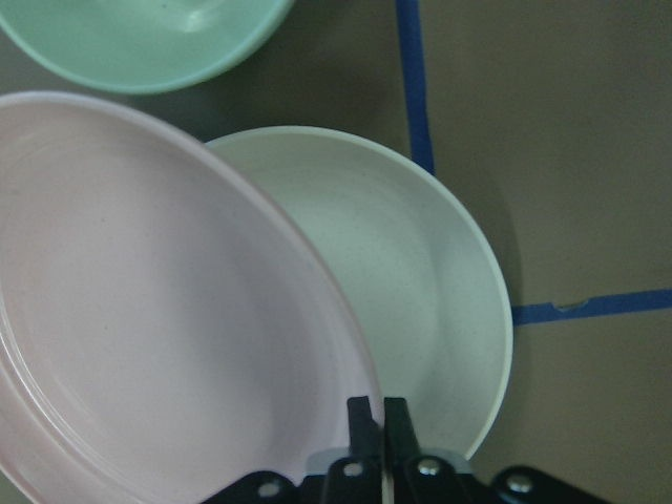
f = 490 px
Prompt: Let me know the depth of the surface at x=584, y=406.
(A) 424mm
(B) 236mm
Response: (B)

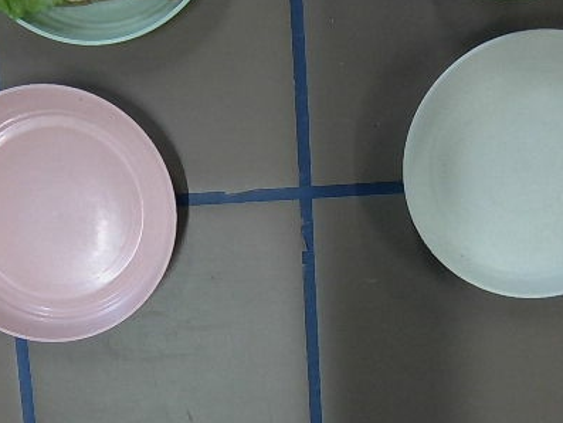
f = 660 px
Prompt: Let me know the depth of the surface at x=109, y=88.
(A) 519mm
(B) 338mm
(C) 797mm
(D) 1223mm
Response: (A)

